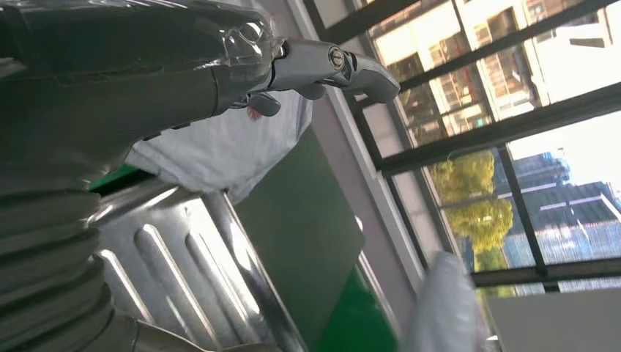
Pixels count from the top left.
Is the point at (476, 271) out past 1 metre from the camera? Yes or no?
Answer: yes
